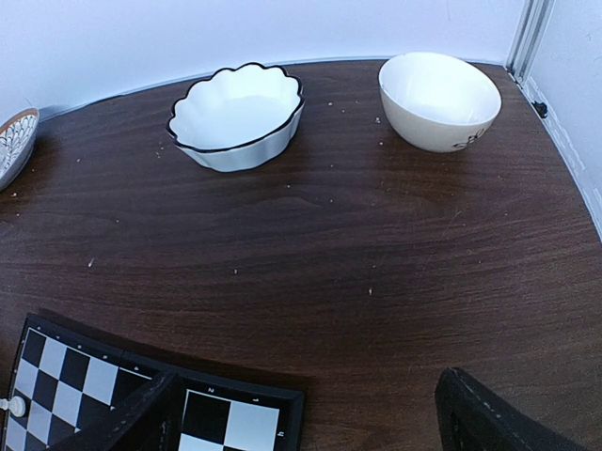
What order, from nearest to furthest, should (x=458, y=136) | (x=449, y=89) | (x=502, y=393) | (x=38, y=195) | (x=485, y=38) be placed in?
(x=502, y=393), (x=458, y=136), (x=449, y=89), (x=38, y=195), (x=485, y=38)

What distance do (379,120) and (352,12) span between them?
17.7 centimetres

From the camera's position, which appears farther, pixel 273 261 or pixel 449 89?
pixel 449 89

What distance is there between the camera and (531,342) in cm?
19.4

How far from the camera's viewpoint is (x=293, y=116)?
10.85 inches

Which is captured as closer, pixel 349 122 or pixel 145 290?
pixel 145 290

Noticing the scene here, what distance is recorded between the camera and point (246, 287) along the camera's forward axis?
9.59 inches

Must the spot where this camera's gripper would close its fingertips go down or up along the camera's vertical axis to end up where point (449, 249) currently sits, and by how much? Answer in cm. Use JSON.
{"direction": "up", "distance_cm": 3.3}

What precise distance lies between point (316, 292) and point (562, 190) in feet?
0.91

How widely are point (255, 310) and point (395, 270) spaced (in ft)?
0.36

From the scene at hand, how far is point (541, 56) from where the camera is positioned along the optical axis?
0.35m

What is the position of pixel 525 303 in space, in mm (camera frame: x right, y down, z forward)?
(177, 64, 210)

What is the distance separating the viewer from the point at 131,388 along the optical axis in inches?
7.50

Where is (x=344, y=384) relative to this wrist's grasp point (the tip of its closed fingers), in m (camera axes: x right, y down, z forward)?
(0.025, 0.056, 0.107)

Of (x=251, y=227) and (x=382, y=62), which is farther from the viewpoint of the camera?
(x=382, y=62)

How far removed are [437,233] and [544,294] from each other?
110 mm

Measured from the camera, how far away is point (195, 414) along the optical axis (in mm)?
180

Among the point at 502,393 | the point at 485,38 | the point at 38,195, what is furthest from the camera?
the point at 485,38

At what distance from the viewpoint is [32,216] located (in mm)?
313

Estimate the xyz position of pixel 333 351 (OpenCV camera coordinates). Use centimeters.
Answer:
(1.9, 9.0, 21.2)

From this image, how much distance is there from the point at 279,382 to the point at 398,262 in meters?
0.13

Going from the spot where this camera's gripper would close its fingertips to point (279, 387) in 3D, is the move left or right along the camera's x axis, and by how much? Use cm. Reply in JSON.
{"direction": "left", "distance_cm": 2.0}

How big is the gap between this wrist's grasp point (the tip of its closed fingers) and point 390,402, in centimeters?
13.1

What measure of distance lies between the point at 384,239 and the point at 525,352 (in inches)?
5.89

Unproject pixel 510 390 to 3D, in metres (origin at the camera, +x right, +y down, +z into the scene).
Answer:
(0.150, 0.123, 0.179)

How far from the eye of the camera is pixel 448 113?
301 millimetres

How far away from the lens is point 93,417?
6.97 inches
